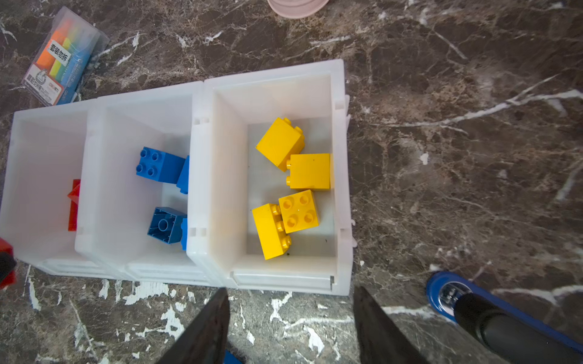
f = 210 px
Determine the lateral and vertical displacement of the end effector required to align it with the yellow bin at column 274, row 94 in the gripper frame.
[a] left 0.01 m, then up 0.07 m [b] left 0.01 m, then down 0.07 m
a
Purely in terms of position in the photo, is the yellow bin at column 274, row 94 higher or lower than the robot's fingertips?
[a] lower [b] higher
b
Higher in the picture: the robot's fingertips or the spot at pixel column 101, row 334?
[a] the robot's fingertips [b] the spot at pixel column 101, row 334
a
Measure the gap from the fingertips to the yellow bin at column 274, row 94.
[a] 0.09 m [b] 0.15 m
b
